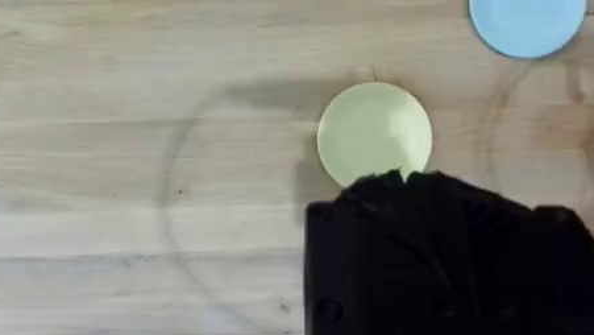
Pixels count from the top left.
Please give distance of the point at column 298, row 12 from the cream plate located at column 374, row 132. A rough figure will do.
145 mm
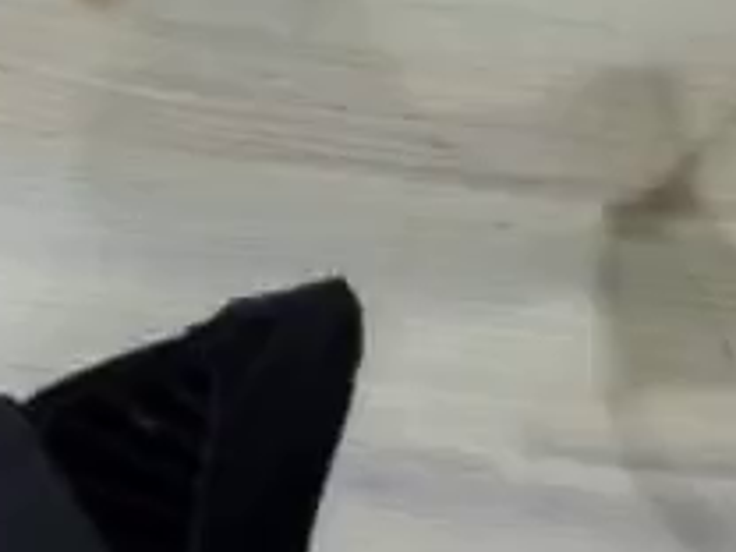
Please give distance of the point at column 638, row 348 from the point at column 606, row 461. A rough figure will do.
41 mm
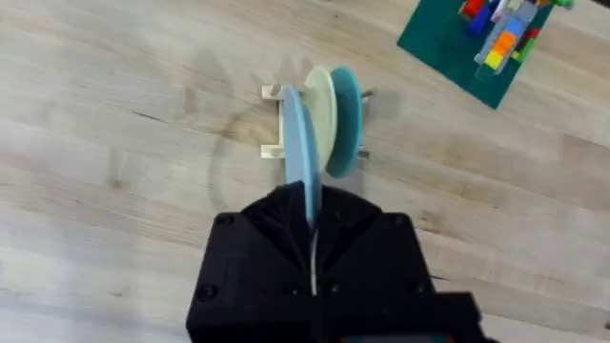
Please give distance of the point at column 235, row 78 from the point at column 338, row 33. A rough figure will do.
135 mm
